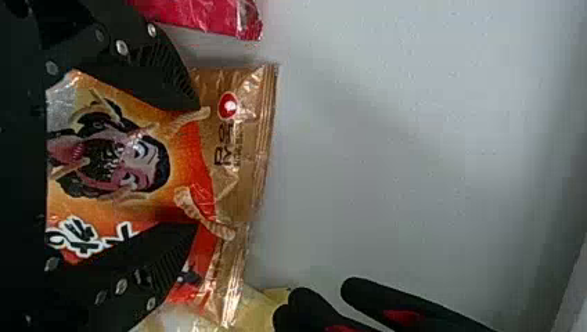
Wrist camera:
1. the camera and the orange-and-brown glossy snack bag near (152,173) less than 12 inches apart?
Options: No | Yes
Yes
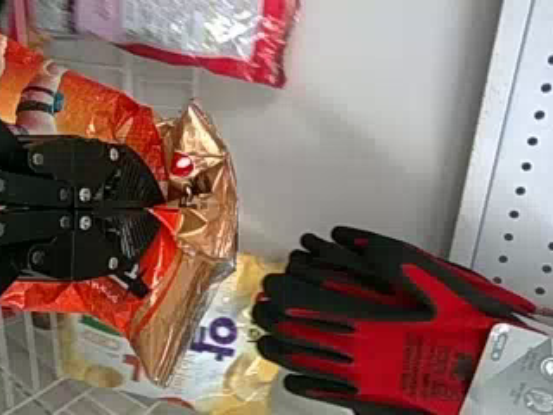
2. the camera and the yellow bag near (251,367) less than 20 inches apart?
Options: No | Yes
Yes
